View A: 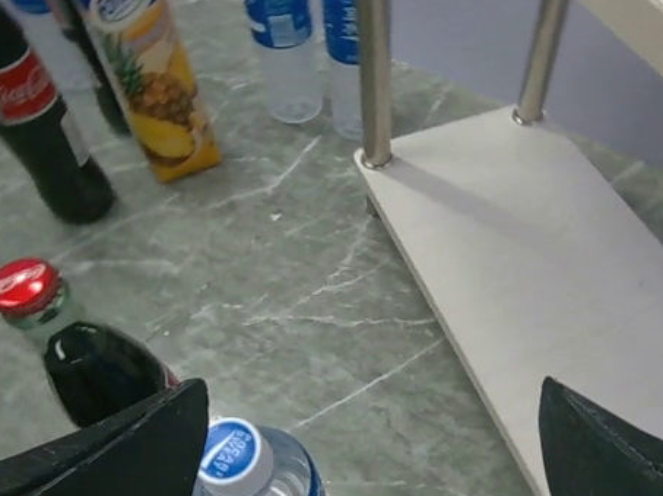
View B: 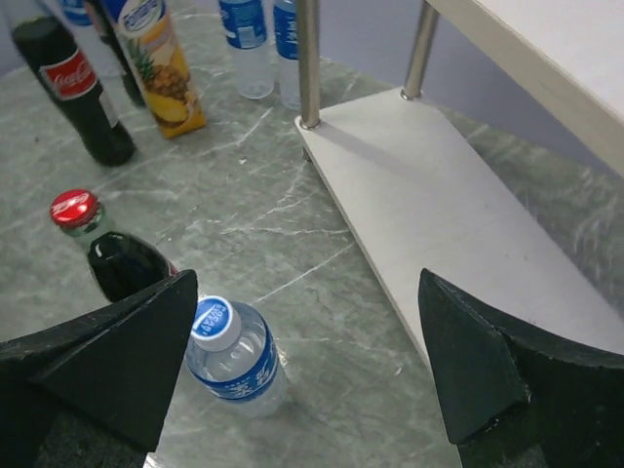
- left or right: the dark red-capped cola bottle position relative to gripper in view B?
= left
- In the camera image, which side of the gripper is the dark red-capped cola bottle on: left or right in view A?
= left
